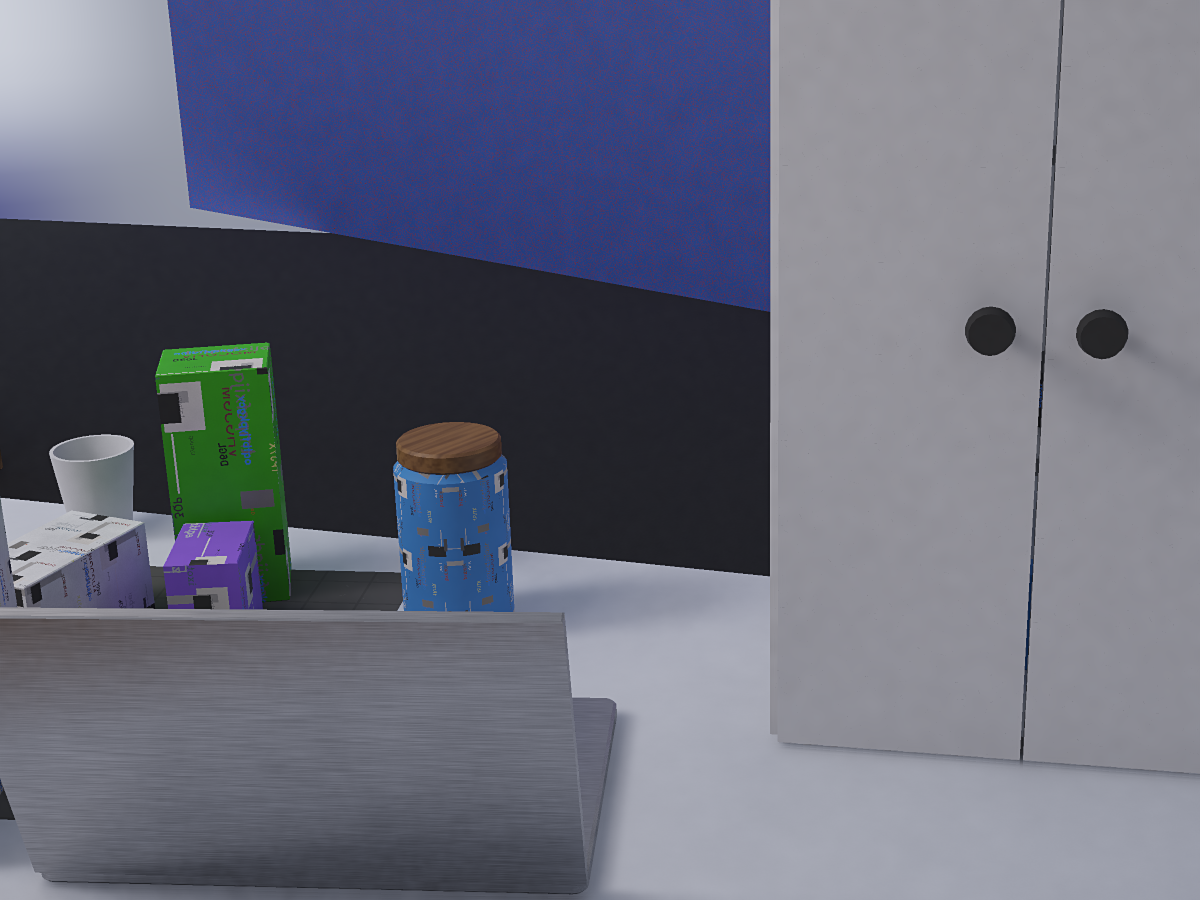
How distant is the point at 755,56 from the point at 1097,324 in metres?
3.990

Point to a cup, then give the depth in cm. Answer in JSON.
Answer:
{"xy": [96, 474], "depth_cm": 144.2}

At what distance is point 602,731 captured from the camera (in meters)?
1.119

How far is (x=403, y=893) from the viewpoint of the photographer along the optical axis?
0.977 metres

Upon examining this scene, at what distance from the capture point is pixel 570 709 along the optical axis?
885 mm

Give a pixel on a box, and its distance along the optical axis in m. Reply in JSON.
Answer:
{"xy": [226, 448], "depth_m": 1.308}

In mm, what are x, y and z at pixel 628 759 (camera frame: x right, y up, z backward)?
(18, -194, -1109)

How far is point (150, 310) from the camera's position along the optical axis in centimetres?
526.0

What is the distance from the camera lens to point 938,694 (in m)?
1.084

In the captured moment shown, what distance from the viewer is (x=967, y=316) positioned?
1002 mm

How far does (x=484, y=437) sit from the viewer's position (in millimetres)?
1256

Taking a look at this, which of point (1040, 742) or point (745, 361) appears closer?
point (1040, 742)

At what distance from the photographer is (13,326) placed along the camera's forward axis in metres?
5.136

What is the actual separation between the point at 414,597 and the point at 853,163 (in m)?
0.474

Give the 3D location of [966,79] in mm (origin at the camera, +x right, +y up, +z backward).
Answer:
(199, 201, -959)

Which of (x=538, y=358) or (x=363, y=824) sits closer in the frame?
(x=363, y=824)

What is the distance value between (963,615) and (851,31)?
0.352 metres

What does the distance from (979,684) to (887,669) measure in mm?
56

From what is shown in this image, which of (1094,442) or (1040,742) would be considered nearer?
(1094,442)
